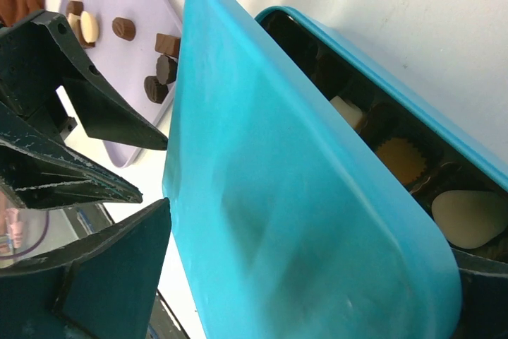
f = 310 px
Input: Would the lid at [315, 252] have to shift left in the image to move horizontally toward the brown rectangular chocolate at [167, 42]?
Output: yes
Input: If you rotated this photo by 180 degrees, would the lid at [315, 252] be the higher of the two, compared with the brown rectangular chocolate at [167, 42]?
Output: yes
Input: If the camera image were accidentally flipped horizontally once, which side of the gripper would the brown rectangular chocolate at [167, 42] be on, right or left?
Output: right
